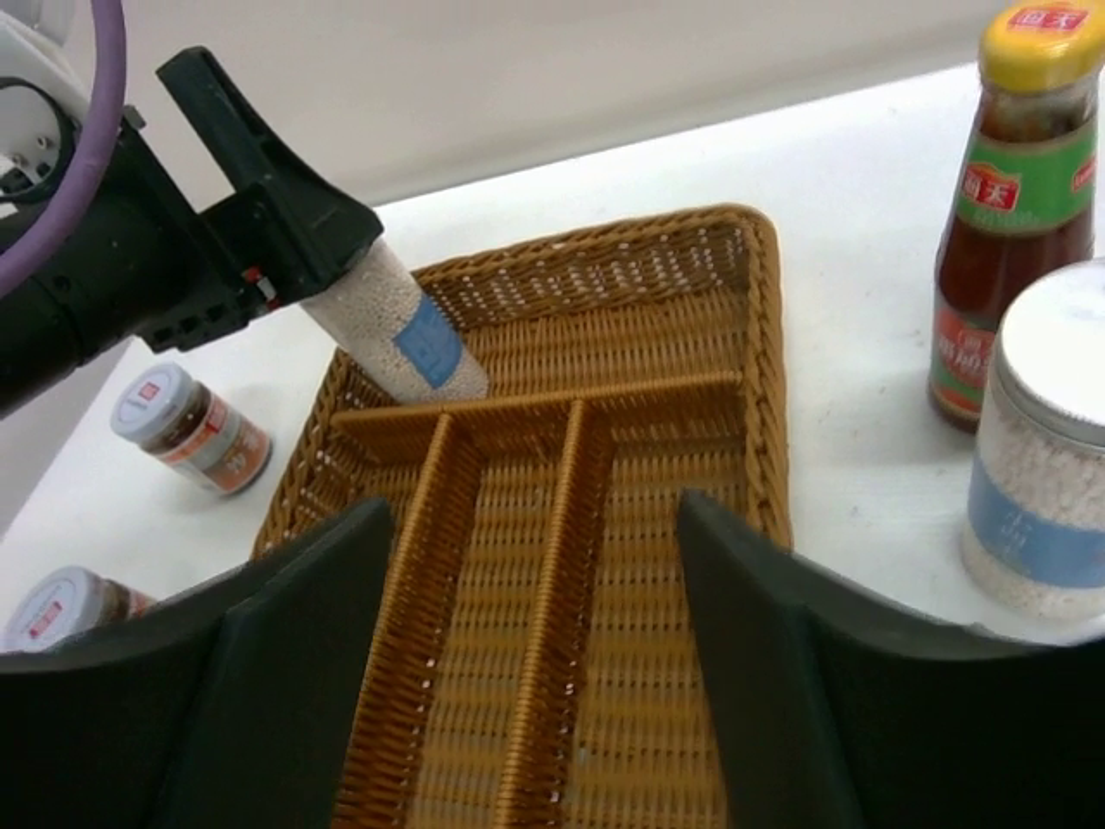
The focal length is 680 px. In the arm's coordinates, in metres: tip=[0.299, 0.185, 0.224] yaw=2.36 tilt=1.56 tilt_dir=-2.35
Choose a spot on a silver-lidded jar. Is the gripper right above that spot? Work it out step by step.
Silver-lidded jar: at (1054, 467)
Where the gripper would land: (726, 732)
Error right in the image ≈ 0.123 m
Error up in the image ≈ 0.029 m
Image right, in the arm's axes = (cos(yaw), sin(yaw)) = (cos(2.36), sin(2.36)) = (-0.710, 0.704)
Image up, in the arm's axes = (-sin(yaw), cos(yaw)) = (-0.704, -0.710)
Move = error right × image right + error up × image up = 0.123 × (-0.710, 0.704) + 0.029 × (-0.704, -0.710) = (-0.108, 0.066) m
Goal = tip + move = (0.299, 0.185) + (-0.108, 0.066) = (0.191, 0.251) m
Distance to move = √((-0.108)² + 0.066²) = 0.127 m
Lined up (within 0.02 m)? 0.127 ≥ 0.02, so no
